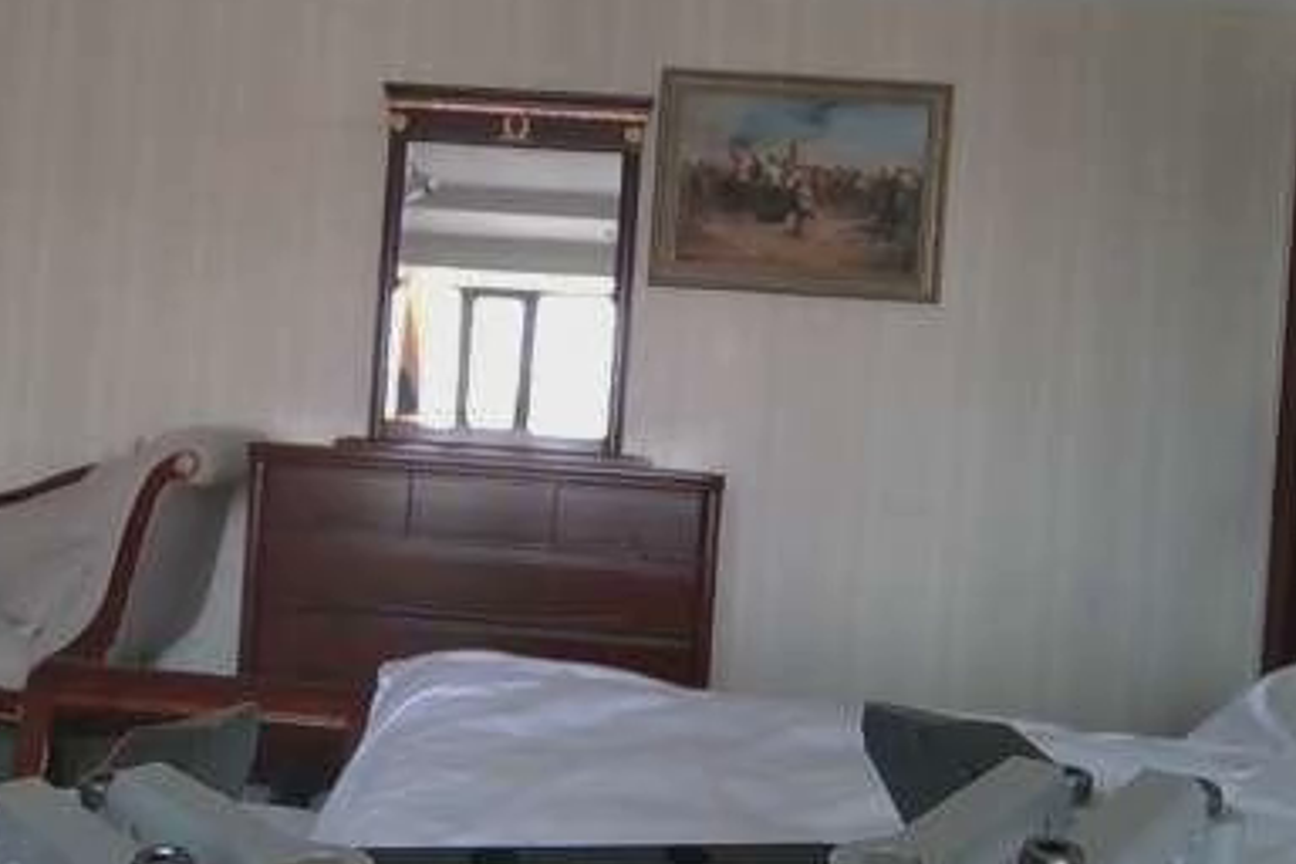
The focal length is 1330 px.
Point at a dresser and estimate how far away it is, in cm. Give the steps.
Position in the image: (393, 551)
Endpoints: (248, 560), (713, 586)
Size in pixels = √((713 − 248)² + (586 − 560)²) = 466 px
True size ≈ 114.1 cm
Depth = focal length × true size ÷ size in pixels = 1330 × 114.1 ÷ 466 = 325.7 cm
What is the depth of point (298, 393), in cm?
376.5
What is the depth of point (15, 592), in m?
3.335
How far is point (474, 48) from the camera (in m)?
3.757
